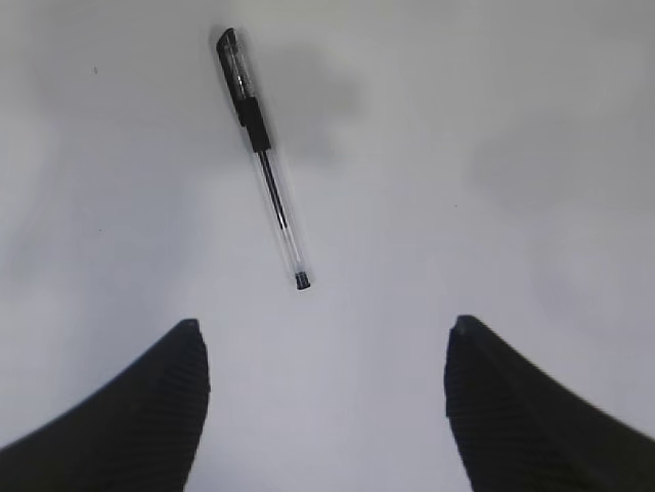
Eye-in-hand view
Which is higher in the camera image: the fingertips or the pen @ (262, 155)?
the pen @ (262, 155)
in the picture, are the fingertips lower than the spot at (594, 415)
no
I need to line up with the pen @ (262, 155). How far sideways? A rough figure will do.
left: 3 cm
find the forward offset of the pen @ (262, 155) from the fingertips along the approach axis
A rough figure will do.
~18 cm
